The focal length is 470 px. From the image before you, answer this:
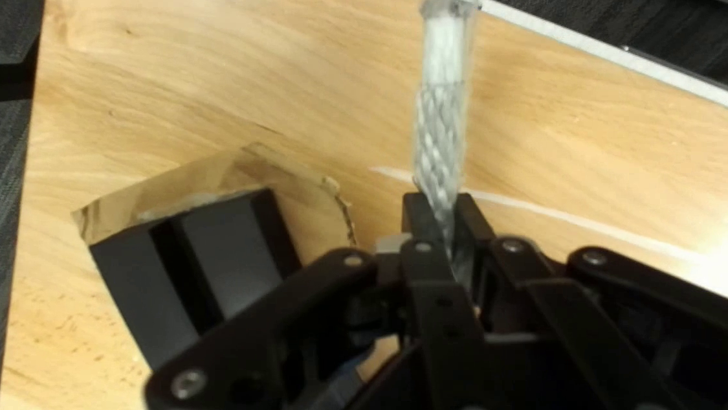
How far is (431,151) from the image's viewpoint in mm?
155

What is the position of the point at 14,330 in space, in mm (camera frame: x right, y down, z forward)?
(-204, 73, 276)

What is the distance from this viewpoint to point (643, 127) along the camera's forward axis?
7.36 inches

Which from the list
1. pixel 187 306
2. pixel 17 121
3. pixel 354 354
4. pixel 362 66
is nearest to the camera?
pixel 354 354

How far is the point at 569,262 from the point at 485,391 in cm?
6.3

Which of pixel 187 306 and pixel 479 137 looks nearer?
pixel 187 306

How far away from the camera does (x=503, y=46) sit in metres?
0.191

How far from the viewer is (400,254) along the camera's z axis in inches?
4.96

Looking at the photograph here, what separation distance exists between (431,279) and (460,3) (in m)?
0.086

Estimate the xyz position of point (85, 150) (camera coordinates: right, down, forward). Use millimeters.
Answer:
(-138, -27, 236)

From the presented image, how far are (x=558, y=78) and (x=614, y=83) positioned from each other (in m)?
0.021

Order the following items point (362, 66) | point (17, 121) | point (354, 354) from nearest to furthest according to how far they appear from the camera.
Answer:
point (354, 354) < point (362, 66) < point (17, 121)

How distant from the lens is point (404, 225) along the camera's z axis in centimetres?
15.3

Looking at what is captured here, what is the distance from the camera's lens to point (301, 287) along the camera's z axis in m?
0.108

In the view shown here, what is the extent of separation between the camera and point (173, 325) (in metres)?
0.167

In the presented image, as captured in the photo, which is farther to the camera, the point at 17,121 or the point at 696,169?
the point at 17,121

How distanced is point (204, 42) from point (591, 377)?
0.652 ft

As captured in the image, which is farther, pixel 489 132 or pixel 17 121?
pixel 17 121

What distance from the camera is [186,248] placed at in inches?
6.57

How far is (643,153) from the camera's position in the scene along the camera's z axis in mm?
189

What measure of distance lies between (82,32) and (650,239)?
26.5 centimetres

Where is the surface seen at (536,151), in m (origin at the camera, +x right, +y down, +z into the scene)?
(0.071, -0.022, 0.196)

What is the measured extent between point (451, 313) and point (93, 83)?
212 mm
